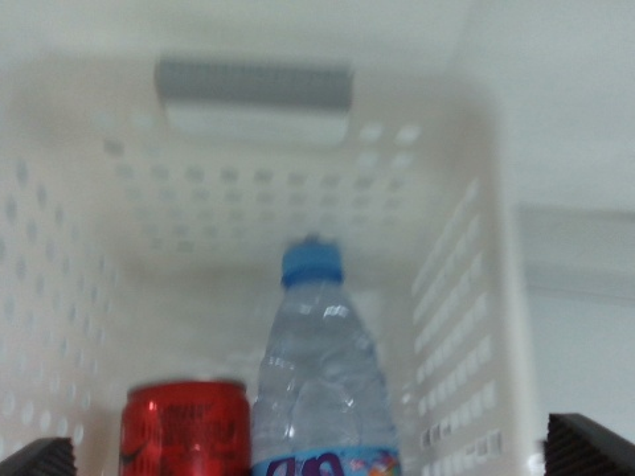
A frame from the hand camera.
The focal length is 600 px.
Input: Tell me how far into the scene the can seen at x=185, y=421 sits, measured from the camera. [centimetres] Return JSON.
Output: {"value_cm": 24.6}
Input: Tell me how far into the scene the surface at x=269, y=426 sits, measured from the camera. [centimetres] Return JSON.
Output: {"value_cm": 25.7}
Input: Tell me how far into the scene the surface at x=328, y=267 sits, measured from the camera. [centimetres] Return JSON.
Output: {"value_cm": 29.8}
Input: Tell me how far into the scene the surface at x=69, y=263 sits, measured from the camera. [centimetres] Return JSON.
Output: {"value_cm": 26.6}
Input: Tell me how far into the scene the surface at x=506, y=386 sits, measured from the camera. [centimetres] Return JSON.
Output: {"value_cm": 19.9}
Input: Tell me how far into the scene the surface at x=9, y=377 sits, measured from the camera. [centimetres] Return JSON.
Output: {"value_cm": 22.8}
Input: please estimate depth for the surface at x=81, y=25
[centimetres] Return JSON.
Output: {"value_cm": 24.9}
